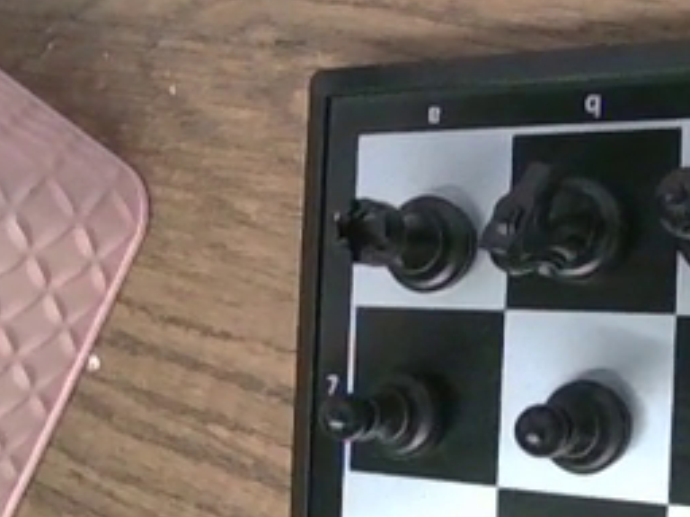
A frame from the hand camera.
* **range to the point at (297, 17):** 24.0 cm
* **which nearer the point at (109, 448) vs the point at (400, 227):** the point at (400, 227)
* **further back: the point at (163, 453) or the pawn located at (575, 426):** the point at (163, 453)
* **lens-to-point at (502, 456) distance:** 18.4 cm
